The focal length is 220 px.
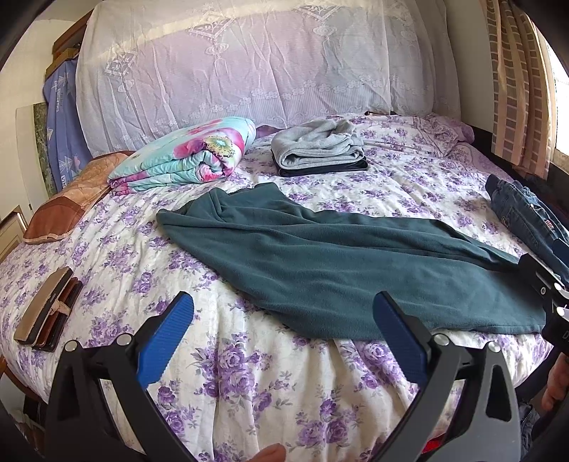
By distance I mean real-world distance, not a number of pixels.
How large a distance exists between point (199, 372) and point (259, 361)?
2.16 inches

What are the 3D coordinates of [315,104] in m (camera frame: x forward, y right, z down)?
(0.753, 0.130, -0.513)

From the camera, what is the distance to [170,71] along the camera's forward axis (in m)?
0.625

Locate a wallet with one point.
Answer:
[46, 309]

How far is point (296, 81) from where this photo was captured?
27.96 inches

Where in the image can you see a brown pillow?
(67, 210)

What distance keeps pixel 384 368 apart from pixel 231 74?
963 mm

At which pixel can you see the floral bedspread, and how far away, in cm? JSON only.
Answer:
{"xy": [248, 372], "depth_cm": 15.6}

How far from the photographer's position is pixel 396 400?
0.378ft

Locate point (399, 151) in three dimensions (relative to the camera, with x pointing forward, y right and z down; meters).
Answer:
(0.651, 0.411, -0.288)

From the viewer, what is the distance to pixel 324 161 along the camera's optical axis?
0.517 meters

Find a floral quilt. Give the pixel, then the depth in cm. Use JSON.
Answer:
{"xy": [188, 156], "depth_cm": 51.1}

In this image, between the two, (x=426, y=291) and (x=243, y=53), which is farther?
(x=243, y=53)

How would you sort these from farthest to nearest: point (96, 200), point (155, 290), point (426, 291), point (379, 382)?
point (96, 200) > point (155, 290) > point (426, 291) > point (379, 382)

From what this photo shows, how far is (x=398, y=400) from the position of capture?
115mm

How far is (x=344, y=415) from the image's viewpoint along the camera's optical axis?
118 millimetres

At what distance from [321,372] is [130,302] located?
229mm

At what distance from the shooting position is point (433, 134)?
2.251ft

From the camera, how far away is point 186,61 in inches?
24.21

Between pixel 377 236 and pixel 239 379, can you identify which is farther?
pixel 377 236

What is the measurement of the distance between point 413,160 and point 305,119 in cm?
44.9
